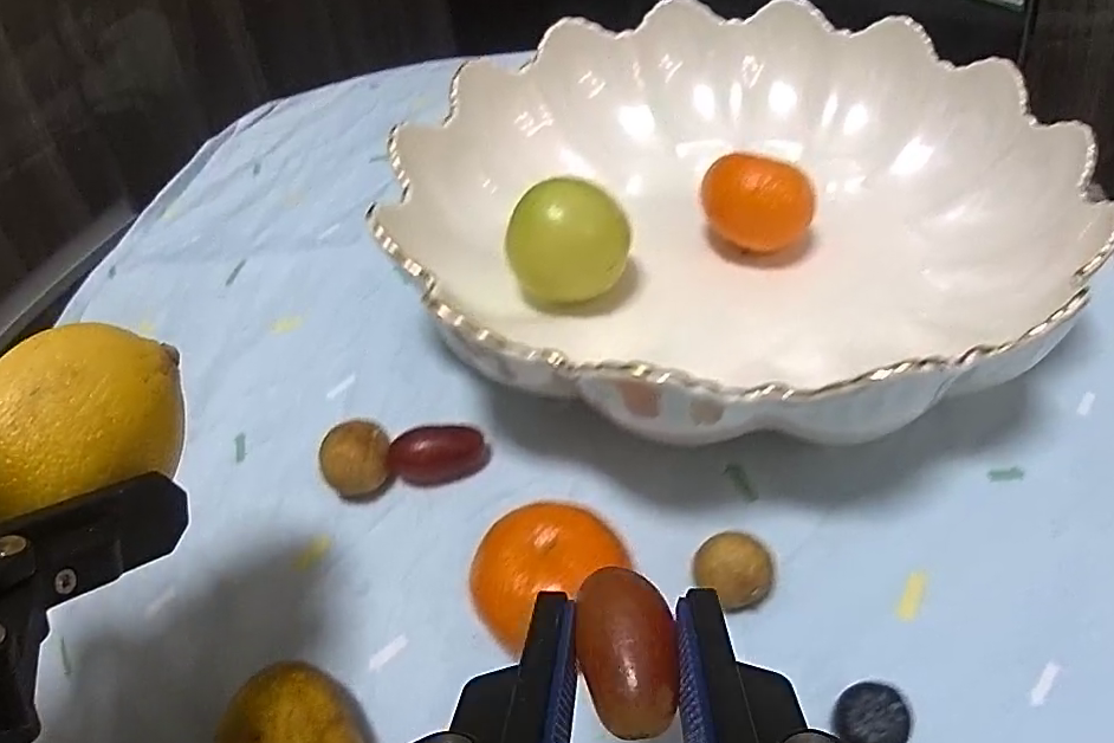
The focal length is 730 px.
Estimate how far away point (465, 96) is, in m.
0.307
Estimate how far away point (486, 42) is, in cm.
71.4
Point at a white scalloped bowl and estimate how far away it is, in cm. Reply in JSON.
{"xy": [951, 254], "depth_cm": 28.3}
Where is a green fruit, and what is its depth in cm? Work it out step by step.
Position in the image: (569, 238)
Opposite edges: (568, 178), (568, 303)
Size in pixels = 303 - 178 = 125 px
Actual size: about 4.7 cm
Depth = focal length * actual size / size in pixels = 730 * 4.7 / 125 = 27.4 cm
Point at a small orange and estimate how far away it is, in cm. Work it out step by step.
Position in the image: (537, 548)
Opposite edges: (478, 612), (596, 516)
Size in pixels = sqrt((596 - 478)^2 + (612 - 516)^2) = 152 px
Actual size: about 4.1 cm
Depth = focal length * actual size / size in pixels = 730 * 4.1 / 152 = 19.7 cm
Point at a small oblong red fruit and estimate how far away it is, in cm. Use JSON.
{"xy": [622, 628], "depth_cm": 11.1}
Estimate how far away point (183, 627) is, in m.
0.210
